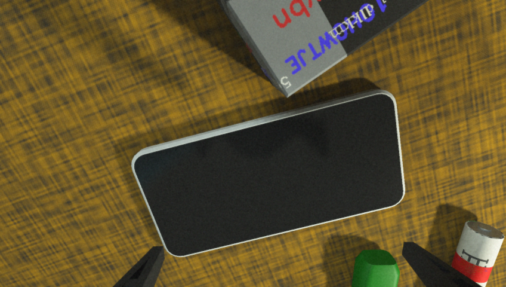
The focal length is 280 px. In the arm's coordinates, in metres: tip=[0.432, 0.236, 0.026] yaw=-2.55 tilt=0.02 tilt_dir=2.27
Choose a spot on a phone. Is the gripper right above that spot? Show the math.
Phone: pixel (274, 173)
Spot straight below the gripper: (271, 186)
Gap right in the picture ≈ 0.001 m
Gap up in the picture ≈ 0.007 m
Picture right, in the arm's axes = (cos(yaw), sin(yaw)) = (cos(-2.55), sin(-2.55)) = (-0.830, -0.558)
Picture up, in the arm's axes = (-sin(yaw), cos(yaw)) = (0.558, -0.830)
Move = gap right × picture right + gap up × picture up = 0.001 × (-0.830, -0.558) + 0.007 × (0.558, -0.830) = (0.003, -0.006) m
Goal = tip + move = (0.432, 0.236) + (0.003, -0.006) = (0.435, 0.230) m
Distance to move = √(0.003² + (-0.006)²) = 0.007 m
Lined up (within 0.02 m)? 0.007 < 0.02, so yes
